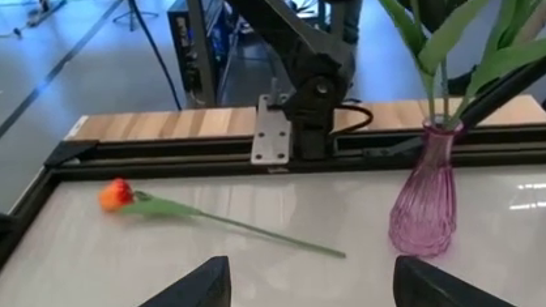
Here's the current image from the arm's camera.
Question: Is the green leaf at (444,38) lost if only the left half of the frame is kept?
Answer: Yes

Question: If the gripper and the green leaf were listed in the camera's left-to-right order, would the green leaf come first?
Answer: No

